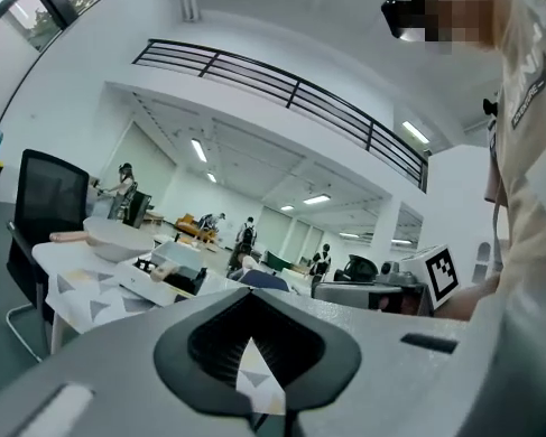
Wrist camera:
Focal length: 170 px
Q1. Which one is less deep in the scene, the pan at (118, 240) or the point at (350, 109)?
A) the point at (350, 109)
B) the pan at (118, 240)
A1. B

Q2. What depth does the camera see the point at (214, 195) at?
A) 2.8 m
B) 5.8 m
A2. B

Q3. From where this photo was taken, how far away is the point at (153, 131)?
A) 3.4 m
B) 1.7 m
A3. A

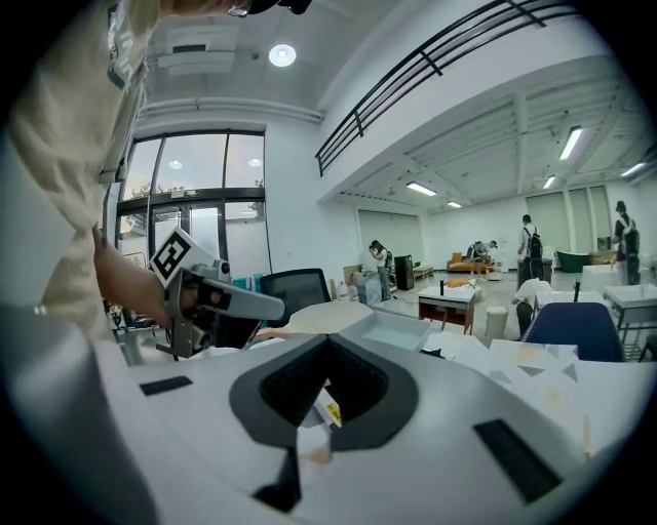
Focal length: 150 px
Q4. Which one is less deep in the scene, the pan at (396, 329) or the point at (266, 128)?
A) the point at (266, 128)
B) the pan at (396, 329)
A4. B

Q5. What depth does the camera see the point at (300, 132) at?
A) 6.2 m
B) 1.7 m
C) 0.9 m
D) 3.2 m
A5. D

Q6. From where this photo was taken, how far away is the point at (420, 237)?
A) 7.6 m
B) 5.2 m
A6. B

